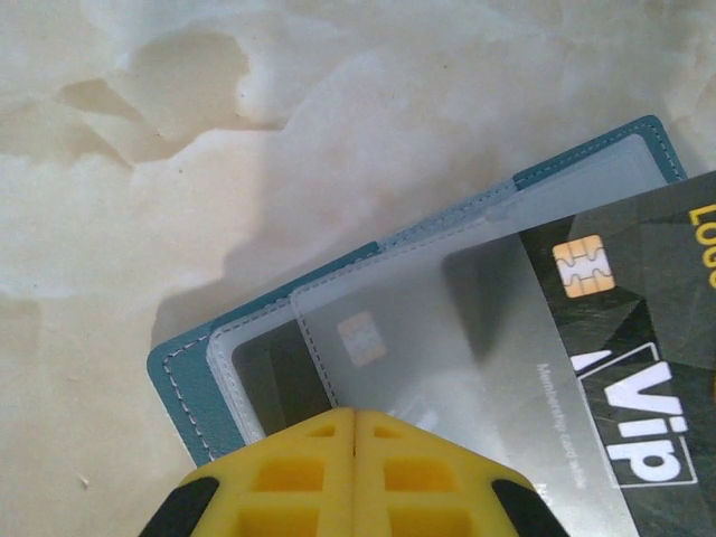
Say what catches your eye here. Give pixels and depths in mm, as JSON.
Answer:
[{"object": "dark card", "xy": [627, 324], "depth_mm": 86}, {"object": "open card holder", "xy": [185, 386], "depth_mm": 93}]

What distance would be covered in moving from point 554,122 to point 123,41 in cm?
11.4

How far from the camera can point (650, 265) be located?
85 millimetres

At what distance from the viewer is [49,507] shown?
8.6cm

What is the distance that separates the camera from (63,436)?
8.8cm

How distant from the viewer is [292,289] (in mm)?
100

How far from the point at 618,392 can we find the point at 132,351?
3.96 inches

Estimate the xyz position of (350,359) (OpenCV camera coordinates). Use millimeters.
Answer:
(0, 20, 99)

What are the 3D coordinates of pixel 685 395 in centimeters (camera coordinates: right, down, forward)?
(6.5, 2.4, 8.4)

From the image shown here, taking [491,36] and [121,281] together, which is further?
[491,36]

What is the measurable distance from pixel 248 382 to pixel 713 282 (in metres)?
0.092

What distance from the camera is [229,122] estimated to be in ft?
0.332

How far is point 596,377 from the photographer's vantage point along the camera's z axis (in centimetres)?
9.0

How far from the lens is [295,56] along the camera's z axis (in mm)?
107

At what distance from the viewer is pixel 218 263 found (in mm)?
98

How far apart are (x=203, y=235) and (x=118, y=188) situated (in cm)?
2.0

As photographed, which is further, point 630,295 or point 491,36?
point 491,36
